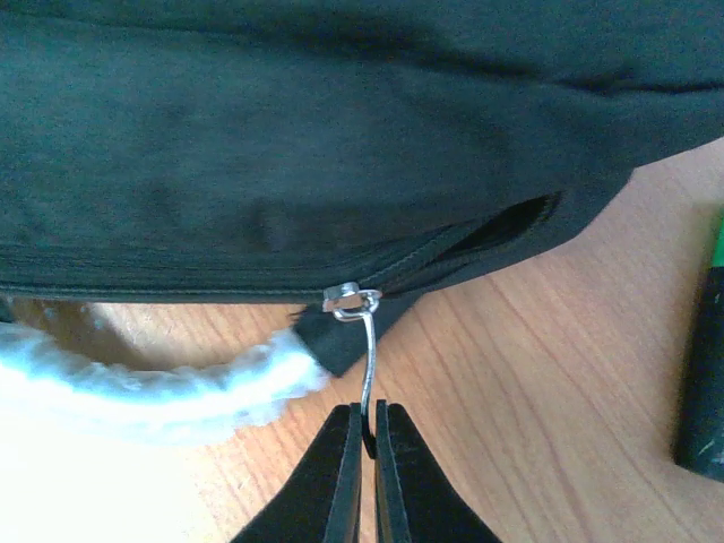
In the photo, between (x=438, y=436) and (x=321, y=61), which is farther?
(x=438, y=436)

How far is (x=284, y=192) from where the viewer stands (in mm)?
99

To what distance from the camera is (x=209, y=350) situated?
14.4 centimetres

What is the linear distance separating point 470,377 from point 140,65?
0.131 meters

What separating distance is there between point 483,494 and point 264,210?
0.393 ft

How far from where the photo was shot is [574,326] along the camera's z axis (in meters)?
0.161

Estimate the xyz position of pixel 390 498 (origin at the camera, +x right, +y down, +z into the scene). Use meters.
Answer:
(0.004, 0.032, 0.061)

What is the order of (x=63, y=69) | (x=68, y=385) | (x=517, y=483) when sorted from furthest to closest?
(x=517, y=483) → (x=68, y=385) → (x=63, y=69)

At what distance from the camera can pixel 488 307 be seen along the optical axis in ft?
0.517

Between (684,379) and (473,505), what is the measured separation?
0.092 meters

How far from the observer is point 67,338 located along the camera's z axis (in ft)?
0.456

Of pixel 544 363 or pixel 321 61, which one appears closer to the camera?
pixel 321 61

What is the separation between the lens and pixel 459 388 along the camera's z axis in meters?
0.153

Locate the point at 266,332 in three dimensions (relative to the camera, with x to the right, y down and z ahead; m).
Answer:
(-0.032, 0.020, 0.147)

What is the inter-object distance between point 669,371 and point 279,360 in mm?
142

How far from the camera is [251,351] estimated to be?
14.4cm

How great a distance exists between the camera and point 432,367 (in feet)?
0.501
